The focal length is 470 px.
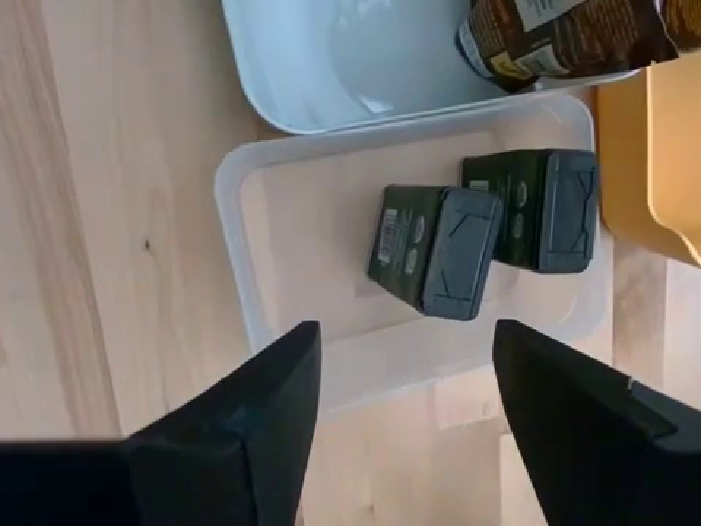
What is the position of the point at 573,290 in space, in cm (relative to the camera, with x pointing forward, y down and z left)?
(32.5, 1.9, -15.5)

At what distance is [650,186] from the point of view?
263 millimetres

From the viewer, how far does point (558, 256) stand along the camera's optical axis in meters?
0.219

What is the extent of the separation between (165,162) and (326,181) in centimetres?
8.7

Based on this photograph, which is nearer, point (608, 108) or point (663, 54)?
point (663, 54)

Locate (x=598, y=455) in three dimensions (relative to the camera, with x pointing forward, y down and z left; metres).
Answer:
(0.067, 0.028, -0.036)

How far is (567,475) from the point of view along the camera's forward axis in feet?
0.247

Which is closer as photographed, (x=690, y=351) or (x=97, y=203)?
(x=97, y=203)

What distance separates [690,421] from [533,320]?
0.274m

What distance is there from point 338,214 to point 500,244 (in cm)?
9.3

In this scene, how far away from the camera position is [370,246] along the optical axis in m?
0.285

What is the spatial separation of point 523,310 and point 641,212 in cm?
9.4

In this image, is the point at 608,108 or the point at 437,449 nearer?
the point at 608,108

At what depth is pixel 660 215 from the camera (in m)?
0.327

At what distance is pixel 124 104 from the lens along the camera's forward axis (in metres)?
0.242

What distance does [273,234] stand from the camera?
0.888 ft

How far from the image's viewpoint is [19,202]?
23.9cm
